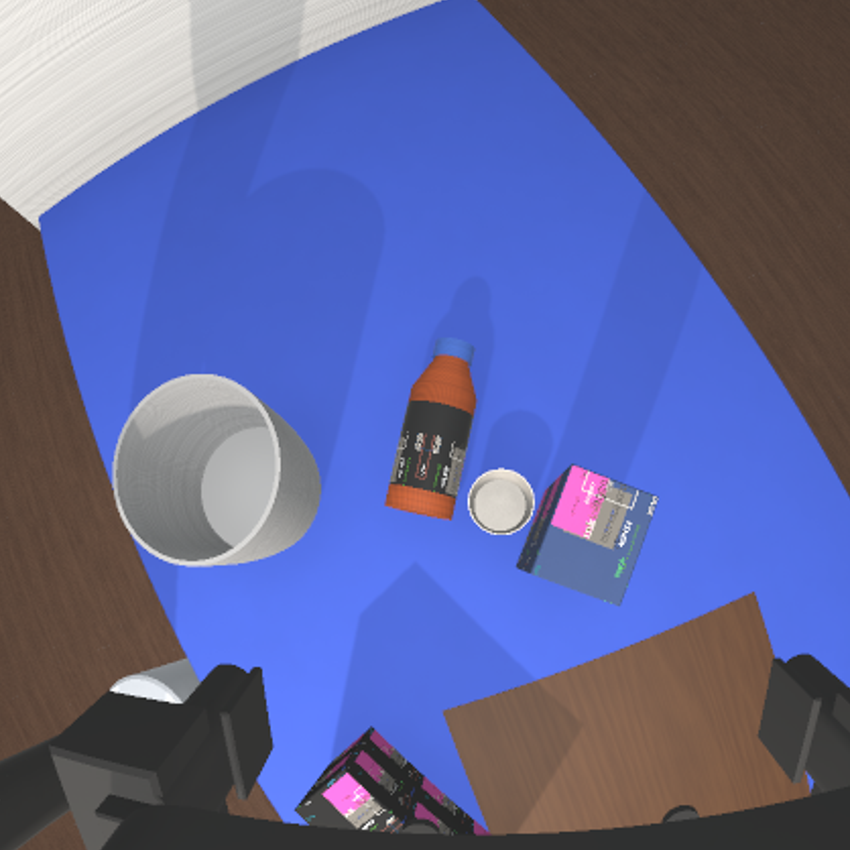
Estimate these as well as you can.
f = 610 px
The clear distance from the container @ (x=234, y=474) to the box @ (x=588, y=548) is 15.0 cm.
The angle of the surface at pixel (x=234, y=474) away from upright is 90°.
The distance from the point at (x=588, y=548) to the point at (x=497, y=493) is 15.2 cm.
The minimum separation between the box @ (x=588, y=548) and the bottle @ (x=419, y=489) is 5.6 cm.
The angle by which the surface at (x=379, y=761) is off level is 90°.
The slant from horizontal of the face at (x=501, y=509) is 0°.
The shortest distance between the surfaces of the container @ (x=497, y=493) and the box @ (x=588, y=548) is 0.4 cm.
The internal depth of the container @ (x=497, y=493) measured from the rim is 3.0 cm.
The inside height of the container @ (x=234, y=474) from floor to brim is 11.7 cm.
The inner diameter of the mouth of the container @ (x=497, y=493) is 4.5 cm.
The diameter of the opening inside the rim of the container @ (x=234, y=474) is 11.3 cm.
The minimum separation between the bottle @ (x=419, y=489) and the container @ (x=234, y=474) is 5.2 cm.
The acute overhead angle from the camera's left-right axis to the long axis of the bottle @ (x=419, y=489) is 77°.
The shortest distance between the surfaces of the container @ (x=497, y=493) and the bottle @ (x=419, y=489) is 0.9 cm.
